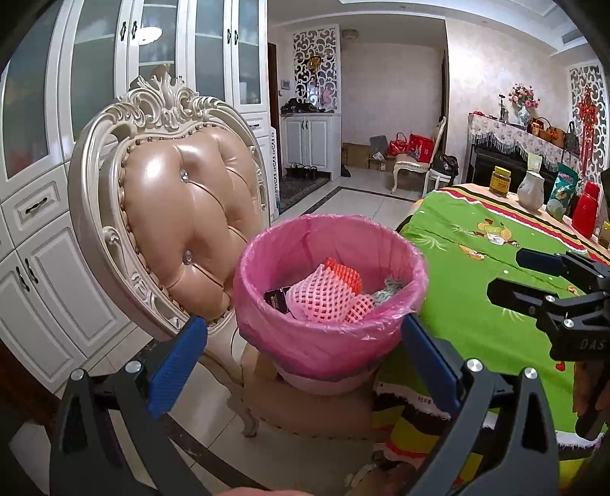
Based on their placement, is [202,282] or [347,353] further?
[202,282]

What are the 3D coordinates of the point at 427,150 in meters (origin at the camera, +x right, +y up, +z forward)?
(1.486, 1.220, 2.377)

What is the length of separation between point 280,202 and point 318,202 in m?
0.414

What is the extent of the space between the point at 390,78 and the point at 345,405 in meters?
4.230

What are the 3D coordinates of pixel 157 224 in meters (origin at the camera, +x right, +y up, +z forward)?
(-0.196, 0.035, 0.269)

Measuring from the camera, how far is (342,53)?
9.974 feet

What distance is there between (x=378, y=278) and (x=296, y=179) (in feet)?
10.019

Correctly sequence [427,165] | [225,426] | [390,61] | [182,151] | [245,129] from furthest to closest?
[390,61]
[427,165]
[225,426]
[245,129]
[182,151]

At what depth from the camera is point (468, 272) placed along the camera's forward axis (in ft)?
1.020

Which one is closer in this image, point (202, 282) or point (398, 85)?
point (202, 282)

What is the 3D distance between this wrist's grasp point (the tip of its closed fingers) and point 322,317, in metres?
0.161

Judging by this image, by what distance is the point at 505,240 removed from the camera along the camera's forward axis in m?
0.396

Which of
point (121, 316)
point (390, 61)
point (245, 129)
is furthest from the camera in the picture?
point (390, 61)

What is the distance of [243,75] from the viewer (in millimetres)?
1307

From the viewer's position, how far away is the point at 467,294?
0.272 m

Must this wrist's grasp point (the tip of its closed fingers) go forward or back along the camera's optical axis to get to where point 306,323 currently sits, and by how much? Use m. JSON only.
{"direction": "forward", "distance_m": 0.077}

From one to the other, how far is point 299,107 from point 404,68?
1.912 metres

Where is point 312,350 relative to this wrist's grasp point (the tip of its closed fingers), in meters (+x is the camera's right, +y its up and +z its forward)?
(0.008, -0.062, 0.084)

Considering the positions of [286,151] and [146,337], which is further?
[286,151]

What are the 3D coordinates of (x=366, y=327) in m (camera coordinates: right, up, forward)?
(0.056, -0.069, 0.199)

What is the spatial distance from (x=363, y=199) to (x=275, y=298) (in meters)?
2.483

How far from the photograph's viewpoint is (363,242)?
1.267ft

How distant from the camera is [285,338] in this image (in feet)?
0.724

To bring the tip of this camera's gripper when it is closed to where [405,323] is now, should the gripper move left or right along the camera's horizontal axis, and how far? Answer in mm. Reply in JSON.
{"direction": "right", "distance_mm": 49}

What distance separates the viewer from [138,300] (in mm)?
226

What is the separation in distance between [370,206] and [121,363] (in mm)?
2577

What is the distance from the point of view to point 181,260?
0.328 metres
